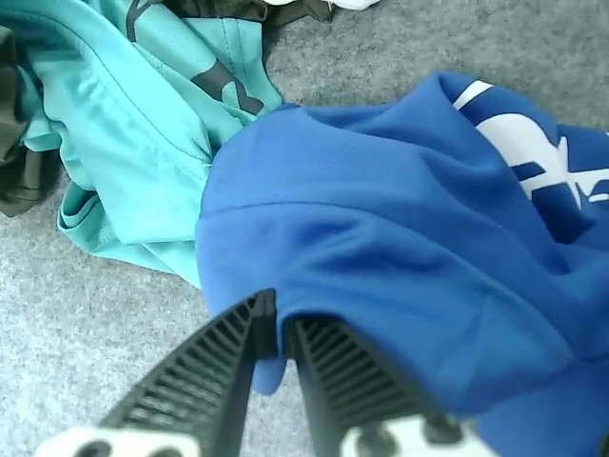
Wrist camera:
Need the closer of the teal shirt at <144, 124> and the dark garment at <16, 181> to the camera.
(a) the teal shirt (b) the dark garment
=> a
